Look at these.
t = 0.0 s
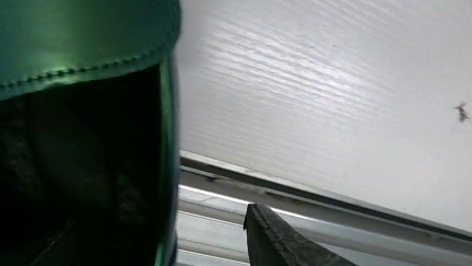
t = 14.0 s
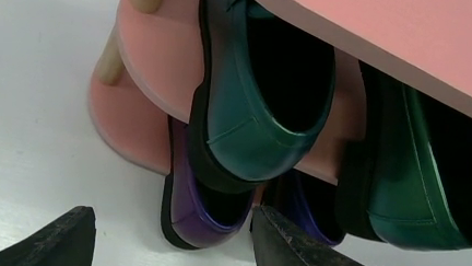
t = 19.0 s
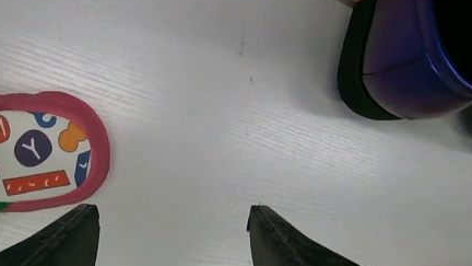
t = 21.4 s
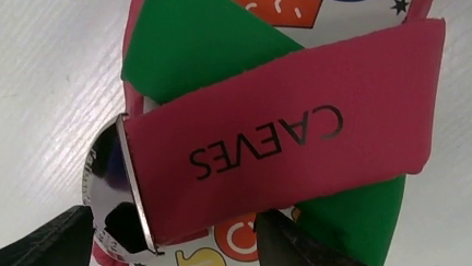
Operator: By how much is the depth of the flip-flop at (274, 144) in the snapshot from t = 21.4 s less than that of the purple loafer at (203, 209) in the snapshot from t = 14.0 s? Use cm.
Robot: 30
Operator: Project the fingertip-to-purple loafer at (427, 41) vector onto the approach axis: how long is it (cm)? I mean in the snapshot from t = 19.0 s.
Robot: 13
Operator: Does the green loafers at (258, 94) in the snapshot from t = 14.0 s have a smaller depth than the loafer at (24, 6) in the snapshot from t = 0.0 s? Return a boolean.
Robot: False
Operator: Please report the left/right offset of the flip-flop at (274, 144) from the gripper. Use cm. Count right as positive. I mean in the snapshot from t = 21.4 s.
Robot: +3
